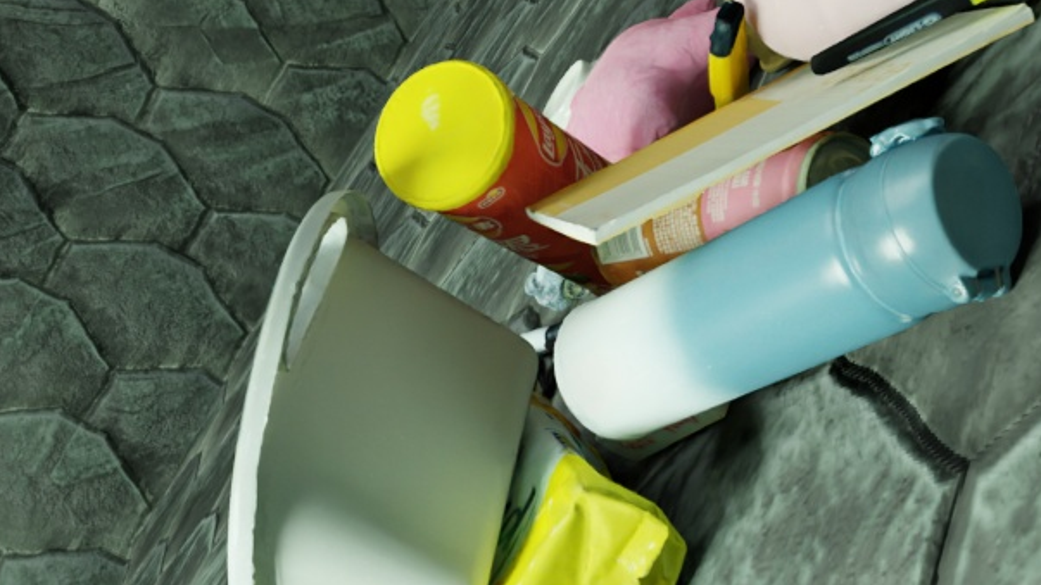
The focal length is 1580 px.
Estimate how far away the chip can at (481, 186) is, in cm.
81.3
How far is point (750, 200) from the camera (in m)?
0.68
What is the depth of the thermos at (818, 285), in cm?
61.9
